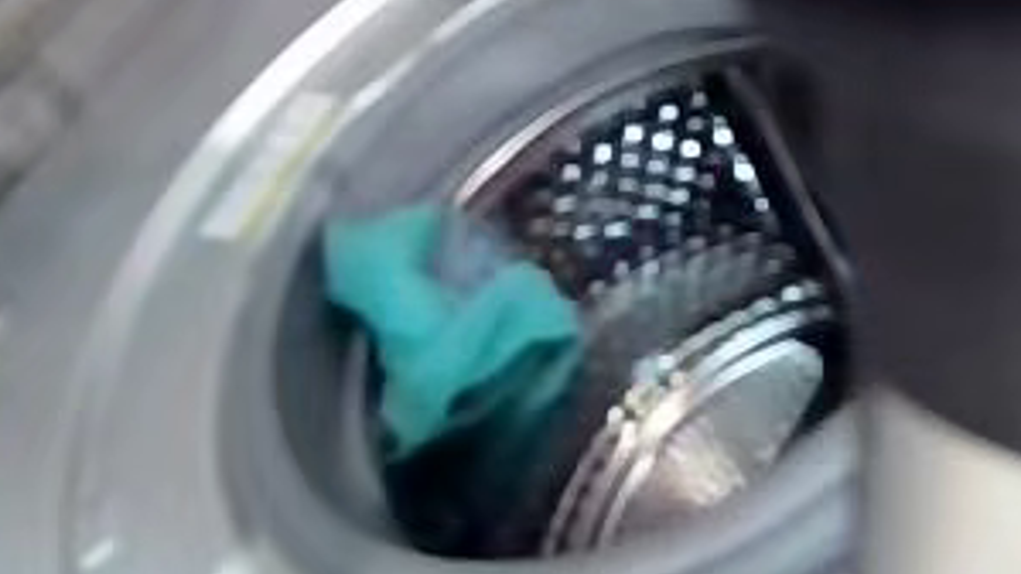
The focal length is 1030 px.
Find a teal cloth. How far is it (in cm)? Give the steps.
Pixel: (476, 333)
Edge pixels: (435, 206), (475, 431)
Span in pixels = √((475 − 435)² + (431 − 206)²) = 229 px
Real span ≈ 10.2 cm
Depth = focal length × real span / span in pixels = 1030 × 10.2 / 229 = 45.9 cm
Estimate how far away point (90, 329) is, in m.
0.486
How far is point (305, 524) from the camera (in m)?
0.352
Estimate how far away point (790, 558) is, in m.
0.269
